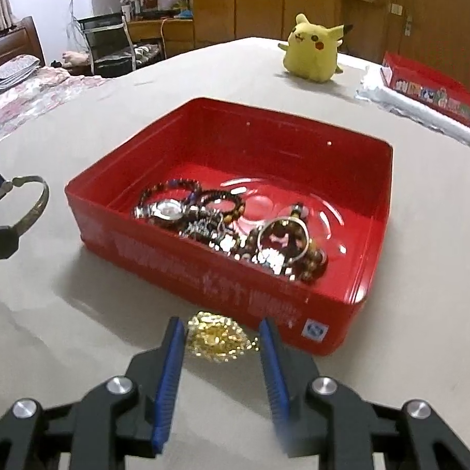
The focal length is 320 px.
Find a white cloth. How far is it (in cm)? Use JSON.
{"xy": [375, 91], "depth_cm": 56.5}
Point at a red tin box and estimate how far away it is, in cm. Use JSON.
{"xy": [274, 159], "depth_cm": 37.8}
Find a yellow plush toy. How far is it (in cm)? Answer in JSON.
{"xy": [311, 47], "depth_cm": 57.1}
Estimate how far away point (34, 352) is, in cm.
20.9
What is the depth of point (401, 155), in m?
0.42
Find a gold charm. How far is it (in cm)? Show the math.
Pixel: (216, 339)
Edge pixels: (215, 362), (226, 316)
Apparent size = √((226 − 215)² + (362 − 316)²) = 47 px
Real size ≈ 1.9 cm
Depth = focal length × real size / apparent size = 320 × 1.9 / 47 = 12.9 cm
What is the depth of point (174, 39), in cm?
219.7
